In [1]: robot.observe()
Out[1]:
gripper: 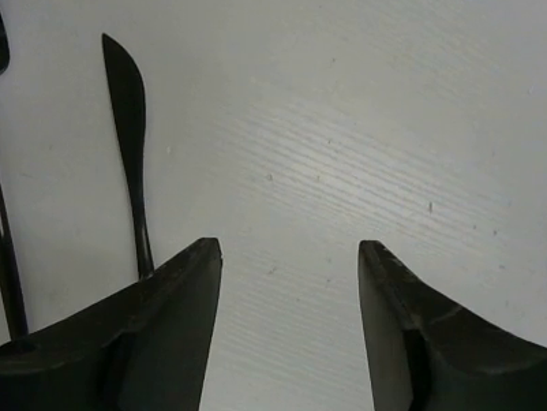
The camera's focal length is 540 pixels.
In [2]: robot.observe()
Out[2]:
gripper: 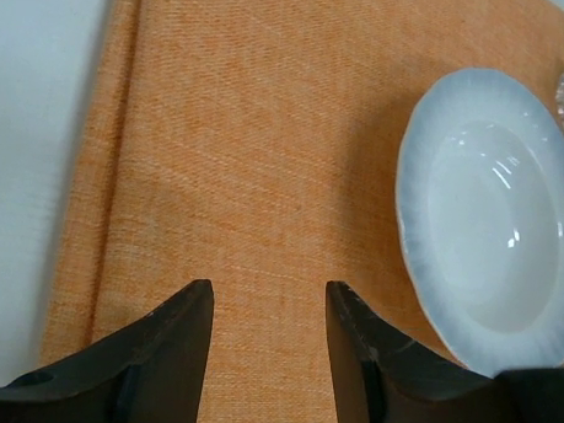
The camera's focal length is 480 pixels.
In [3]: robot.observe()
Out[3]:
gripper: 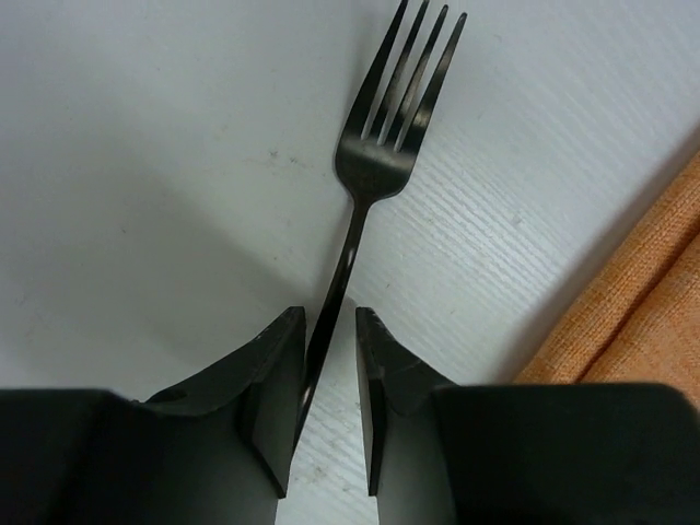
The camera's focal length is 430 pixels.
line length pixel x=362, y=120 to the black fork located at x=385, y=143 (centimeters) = 1.0
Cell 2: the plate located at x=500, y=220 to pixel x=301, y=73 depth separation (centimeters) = 5.9
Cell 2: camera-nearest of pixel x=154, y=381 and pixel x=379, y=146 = pixel x=154, y=381
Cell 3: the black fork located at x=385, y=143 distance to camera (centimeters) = 13.9
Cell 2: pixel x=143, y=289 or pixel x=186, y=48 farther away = pixel x=186, y=48
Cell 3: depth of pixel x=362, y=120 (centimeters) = 13.6
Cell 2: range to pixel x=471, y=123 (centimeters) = 28.1
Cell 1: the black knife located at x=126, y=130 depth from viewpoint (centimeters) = 24.2
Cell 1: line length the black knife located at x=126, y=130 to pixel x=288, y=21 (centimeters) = 9.4
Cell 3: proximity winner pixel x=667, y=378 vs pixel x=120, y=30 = pixel x=120, y=30
